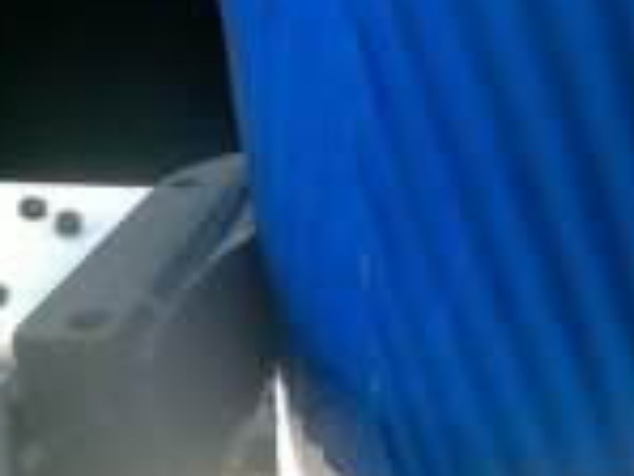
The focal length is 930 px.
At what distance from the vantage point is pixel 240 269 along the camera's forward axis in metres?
0.082

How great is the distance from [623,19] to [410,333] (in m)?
0.027

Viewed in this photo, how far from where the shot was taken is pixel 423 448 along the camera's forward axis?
70 mm

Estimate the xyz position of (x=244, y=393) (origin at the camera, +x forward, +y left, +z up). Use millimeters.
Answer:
(86, 6, -13)

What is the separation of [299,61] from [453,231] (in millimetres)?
15

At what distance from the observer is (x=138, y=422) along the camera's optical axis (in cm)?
6.9

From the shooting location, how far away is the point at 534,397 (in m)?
0.064

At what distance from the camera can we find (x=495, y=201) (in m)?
0.057

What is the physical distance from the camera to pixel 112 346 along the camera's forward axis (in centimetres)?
6.7

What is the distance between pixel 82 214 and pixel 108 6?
2.179 ft

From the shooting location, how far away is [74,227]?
0.583ft

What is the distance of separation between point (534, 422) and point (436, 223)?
0.016m

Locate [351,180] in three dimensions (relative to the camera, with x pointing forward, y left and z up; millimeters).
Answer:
(63, -2, 4)

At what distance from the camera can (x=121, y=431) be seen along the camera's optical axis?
7.0 cm

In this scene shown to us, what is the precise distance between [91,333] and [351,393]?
0.019 metres

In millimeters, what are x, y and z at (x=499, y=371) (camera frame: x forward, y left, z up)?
(63, -13, -9)

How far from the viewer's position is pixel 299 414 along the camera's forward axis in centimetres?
8.2

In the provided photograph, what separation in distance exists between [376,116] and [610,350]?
0.022 meters
